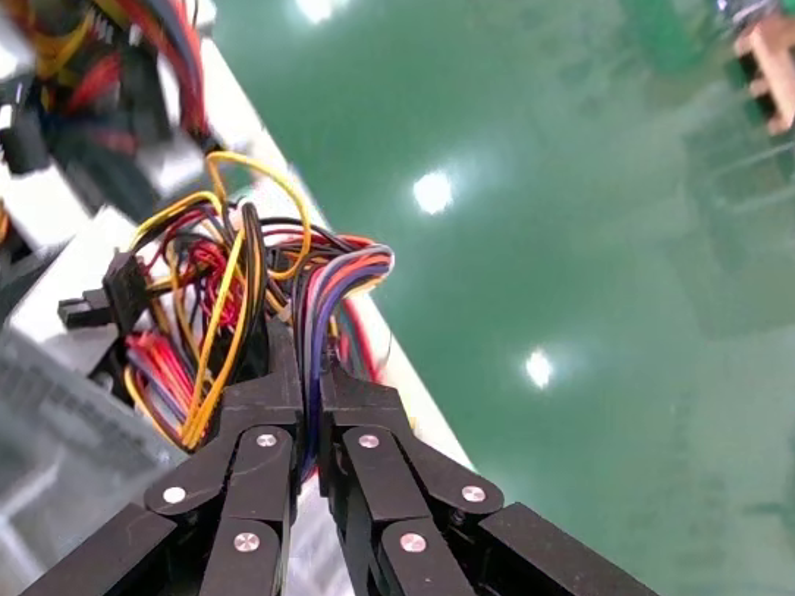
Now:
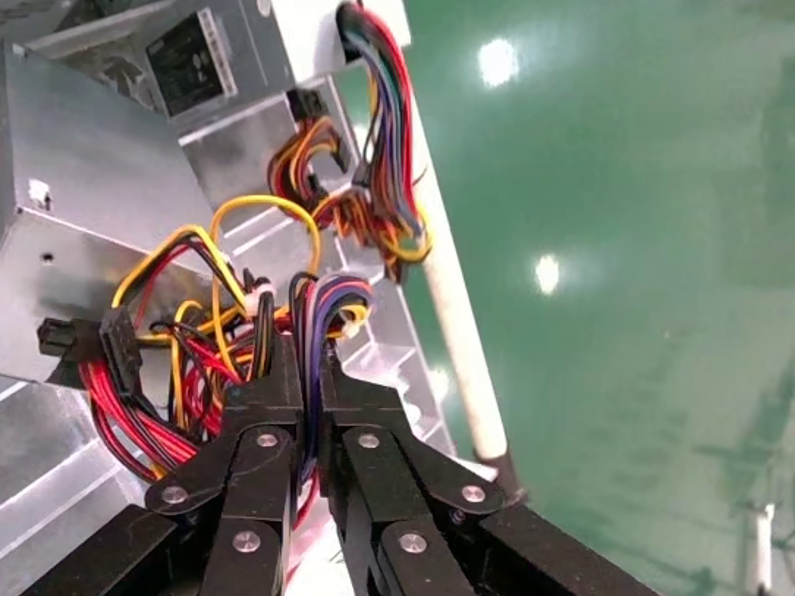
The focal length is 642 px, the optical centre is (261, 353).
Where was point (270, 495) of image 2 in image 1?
on the gripper
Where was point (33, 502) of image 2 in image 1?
out of view
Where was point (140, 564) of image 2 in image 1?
on the gripper
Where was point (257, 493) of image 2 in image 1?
on the gripper
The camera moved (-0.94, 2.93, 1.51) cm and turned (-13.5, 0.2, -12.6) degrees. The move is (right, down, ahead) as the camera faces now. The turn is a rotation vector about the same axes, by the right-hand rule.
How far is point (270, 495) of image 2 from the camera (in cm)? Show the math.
Same point in image 1: it moves with the camera, so can't triangulate
Depth: about 10.2 cm
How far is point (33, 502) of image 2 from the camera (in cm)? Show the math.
Same point in image 1: out of view, so can't triangulate
Depth: about 38.9 cm
